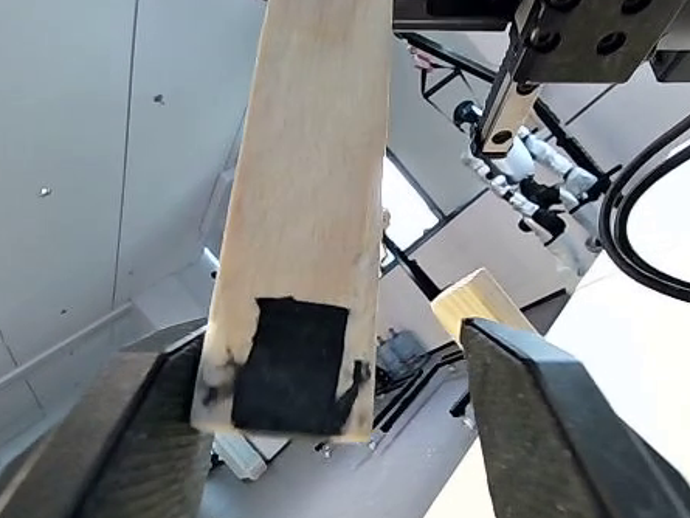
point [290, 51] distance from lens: 0.101 meters.
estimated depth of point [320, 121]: 0.096 meters.
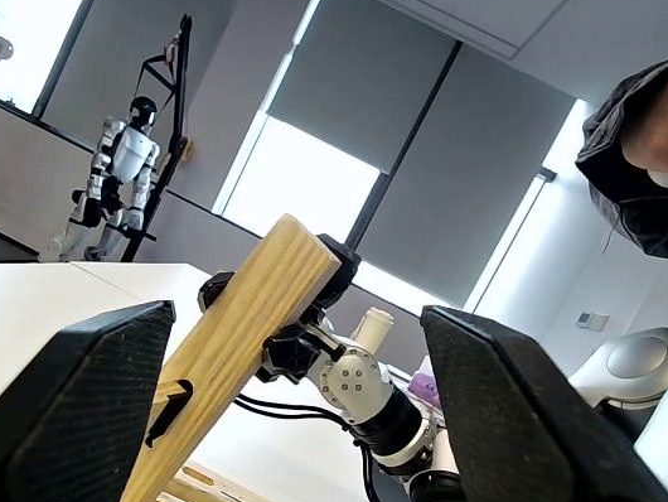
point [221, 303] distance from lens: 0.190 meters.
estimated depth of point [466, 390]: 0.076 meters.
